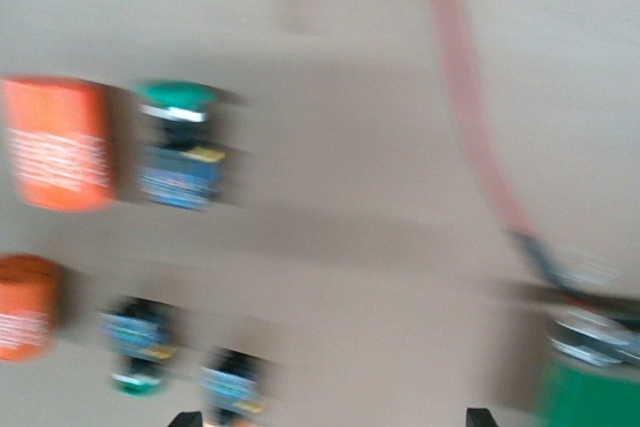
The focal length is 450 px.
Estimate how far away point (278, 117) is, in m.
0.296
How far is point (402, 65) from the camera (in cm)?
27.1
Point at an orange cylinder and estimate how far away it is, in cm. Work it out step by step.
Pixel: (54, 114)
Edges: (51, 77), (65, 210)
Size in pixels = √((65 − 51)² + (210 − 77)²) = 134 px
Real size ≈ 8.6 cm
Distance = focal length × real size / size in pixels = 450 × 8.6 / 134 = 28.9 cm
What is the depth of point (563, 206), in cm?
29.3
